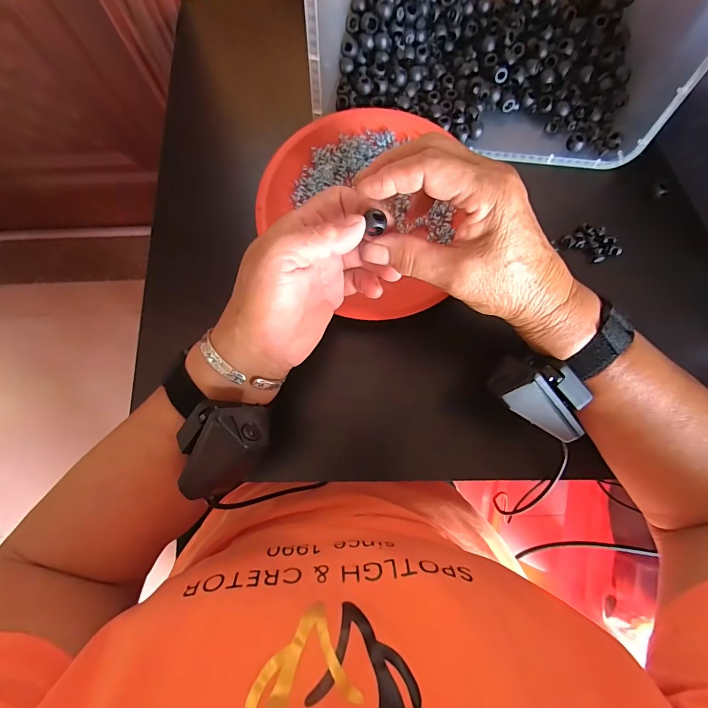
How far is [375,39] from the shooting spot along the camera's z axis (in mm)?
347

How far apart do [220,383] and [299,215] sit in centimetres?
11.4

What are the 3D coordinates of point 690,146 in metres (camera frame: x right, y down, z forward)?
(0.304, -0.187, 0.342)

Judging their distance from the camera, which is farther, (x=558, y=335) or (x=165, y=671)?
(x=558, y=335)

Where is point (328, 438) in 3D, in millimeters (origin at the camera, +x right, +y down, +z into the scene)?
(-28, 90, 406)

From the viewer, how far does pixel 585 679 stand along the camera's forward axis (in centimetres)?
17.1

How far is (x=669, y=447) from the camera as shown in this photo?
0.235m

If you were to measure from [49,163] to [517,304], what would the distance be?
129.7 centimetres

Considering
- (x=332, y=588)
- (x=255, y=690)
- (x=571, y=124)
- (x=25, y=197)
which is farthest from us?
(x=25, y=197)

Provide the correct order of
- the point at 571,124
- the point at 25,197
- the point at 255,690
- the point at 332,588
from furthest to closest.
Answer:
the point at 25,197
the point at 571,124
the point at 332,588
the point at 255,690

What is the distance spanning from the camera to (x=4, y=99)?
76.6cm

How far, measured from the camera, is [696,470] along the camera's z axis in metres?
0.231

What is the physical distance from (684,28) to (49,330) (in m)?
1.526

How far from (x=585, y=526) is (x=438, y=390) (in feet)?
1.296

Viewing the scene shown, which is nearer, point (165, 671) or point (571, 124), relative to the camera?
point (165, 671)

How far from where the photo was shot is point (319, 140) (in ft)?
1.132

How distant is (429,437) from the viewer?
39.8cm

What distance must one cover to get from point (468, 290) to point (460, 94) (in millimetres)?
258

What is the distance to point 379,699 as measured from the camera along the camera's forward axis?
0.173 m

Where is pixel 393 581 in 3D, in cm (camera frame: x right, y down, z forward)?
(2.3, 13.2, 22.0)

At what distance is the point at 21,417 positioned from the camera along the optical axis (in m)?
1.163

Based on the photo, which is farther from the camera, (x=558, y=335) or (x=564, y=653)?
(x=558, y=335)

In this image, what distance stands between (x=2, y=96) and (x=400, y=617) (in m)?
1.122
